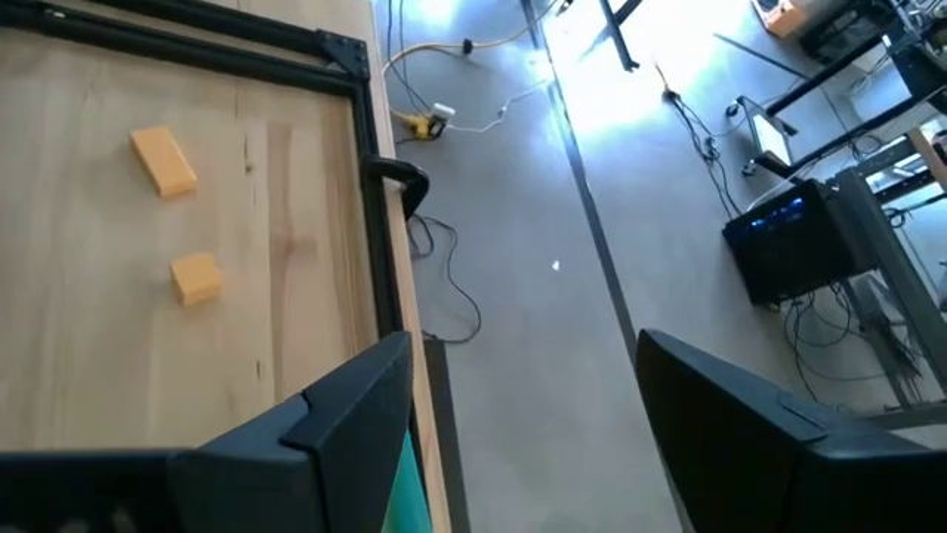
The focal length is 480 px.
How deep is the orange block seen at (153, 141) relative to the fingertips, in the gripper's pointing direction?
(a) 33.1 cm
(b) 17.0 cm
Answer: a
lateral offset of the orange block seen at (153, 141) from the gripper fingers?
(a) right: 30.1 cm
(b) left: 30.1 cm
Answer: b
